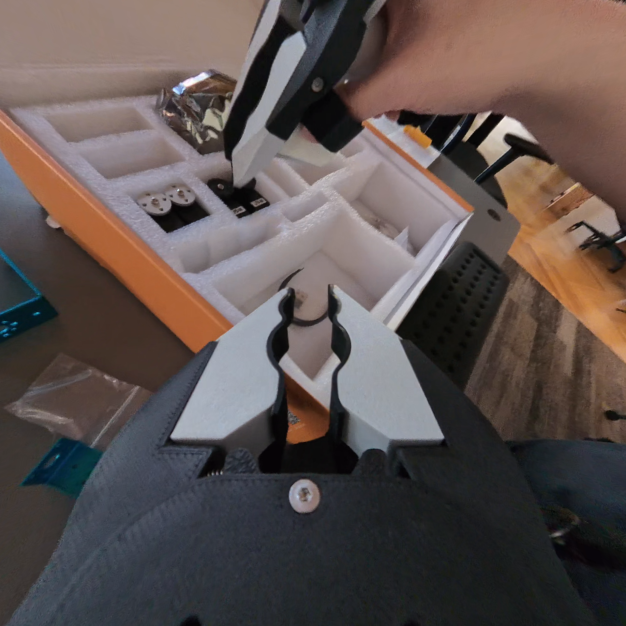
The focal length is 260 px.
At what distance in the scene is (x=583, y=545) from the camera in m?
0.20

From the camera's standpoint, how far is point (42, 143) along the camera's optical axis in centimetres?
16.2

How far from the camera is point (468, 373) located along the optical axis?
0.910 ft

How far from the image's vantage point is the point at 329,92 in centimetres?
13.7

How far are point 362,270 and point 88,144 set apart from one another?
238 mm

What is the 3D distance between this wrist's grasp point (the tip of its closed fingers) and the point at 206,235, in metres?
0.09

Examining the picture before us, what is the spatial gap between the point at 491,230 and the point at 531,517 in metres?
0.60

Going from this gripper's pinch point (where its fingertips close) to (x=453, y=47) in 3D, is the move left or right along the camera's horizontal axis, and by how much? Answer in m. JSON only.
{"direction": "right", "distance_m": 0.068}

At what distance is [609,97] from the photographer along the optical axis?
123mm

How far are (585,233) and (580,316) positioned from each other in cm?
189.0

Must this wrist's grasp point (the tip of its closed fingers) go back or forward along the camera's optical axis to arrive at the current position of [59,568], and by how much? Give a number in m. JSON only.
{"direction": "back", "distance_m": 0.108}

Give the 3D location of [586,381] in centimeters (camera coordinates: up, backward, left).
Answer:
(-44.1, -168.6, -175.7)

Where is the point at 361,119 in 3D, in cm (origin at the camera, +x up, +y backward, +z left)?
(11.2, -15.2, -2.8)

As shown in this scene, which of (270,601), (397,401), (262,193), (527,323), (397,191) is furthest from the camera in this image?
(527,323)

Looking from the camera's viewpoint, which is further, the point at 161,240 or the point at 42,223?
the point at 42,223

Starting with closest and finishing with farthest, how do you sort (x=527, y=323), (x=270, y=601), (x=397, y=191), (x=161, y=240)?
(x=270, y=601)
(x=161, y=240)
(x=397, y=191)
(x=527, y=323)

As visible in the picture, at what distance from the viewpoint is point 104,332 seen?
191 millimetres

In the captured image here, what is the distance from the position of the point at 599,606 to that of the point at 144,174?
0.42 metres

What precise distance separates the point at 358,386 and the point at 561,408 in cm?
202.5

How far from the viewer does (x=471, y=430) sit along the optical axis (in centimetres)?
6.5

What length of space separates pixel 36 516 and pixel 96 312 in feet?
0.40

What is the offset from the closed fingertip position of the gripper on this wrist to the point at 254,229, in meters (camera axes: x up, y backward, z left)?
(0.052, -0.055, 0.046)

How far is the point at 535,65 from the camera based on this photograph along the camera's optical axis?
12.4 cm

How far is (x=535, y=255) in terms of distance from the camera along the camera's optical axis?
231.6cm

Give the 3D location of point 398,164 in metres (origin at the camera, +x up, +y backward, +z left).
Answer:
(0.187, -0.331, -0.108)

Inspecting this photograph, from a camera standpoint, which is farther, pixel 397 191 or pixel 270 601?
pixel 397 191

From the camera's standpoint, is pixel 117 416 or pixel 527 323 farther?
pixel 527 323
